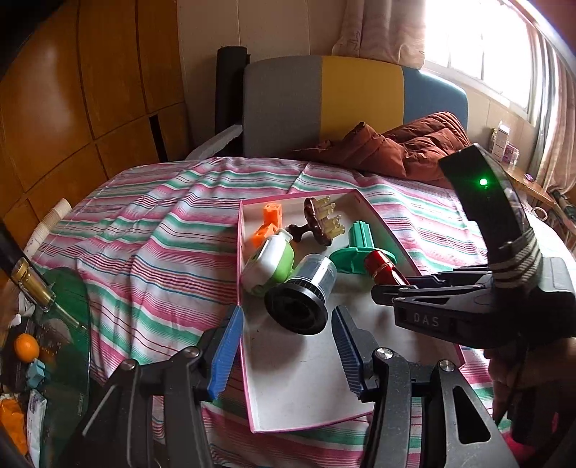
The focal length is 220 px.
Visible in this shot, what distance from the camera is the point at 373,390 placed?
0.063m

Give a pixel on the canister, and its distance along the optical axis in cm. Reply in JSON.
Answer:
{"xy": [383, 268], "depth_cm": 19.7}

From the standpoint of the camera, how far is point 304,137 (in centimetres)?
92.4

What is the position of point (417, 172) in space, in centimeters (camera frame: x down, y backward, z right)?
(-17.9, -41.6, 29.8)

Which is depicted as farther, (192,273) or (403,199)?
(403,199)

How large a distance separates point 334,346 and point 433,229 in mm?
272

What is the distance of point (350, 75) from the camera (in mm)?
716

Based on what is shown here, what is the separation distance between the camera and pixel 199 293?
0.243 metres

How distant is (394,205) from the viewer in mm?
344

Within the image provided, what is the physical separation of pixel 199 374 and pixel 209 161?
1.822ft

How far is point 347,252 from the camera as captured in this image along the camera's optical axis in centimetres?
23.4

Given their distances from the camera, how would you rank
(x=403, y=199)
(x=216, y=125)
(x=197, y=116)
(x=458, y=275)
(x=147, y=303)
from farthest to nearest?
1. (x=197, y=116)
2. (x=216, y=125)
3. (x=403, y=199)
4. (x=147, y=303)
5. (x=458, y=275)

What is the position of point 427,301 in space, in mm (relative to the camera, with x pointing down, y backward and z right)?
(30, -112, 85)

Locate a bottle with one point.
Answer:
(32, 284)

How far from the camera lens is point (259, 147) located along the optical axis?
99.7cm

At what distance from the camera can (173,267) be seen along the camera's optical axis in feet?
0.913

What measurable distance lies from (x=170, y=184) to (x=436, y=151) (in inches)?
25.83

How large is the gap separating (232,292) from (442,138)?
68.8cm

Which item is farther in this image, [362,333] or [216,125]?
[216,125]
